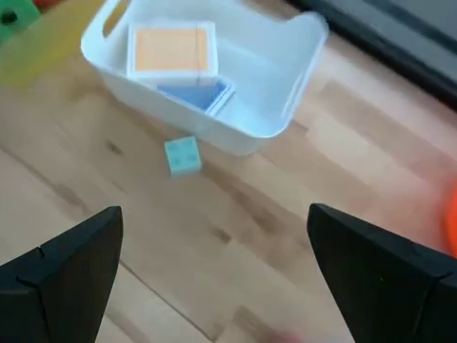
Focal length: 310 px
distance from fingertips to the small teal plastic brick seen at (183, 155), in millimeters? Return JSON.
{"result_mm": 206}

